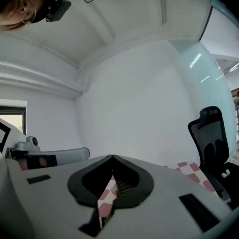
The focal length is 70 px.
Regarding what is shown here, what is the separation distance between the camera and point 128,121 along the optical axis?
3.652ft

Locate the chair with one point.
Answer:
(216, 140)

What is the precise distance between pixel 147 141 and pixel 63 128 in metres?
1.557

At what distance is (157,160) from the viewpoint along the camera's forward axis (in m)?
0.947

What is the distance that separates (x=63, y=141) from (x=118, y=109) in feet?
4.013

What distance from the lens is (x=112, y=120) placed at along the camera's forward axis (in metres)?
1.200

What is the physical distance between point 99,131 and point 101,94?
69.8 centimetres

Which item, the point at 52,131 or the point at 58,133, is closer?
the point at 52,131

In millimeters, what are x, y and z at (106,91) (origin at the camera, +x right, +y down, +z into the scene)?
(-241, -525, 1237)

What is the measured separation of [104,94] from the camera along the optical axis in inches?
49.13

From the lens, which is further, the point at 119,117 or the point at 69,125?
the point at 69,125

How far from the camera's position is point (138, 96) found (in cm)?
105.5

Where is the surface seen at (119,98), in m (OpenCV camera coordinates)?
(0.007, -0.348, 1.155)

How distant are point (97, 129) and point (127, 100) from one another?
769 mm

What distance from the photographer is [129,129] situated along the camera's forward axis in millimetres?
1107

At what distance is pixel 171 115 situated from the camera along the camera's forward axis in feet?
2.965

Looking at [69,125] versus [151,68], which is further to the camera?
[69,125]

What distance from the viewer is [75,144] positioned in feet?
4.369
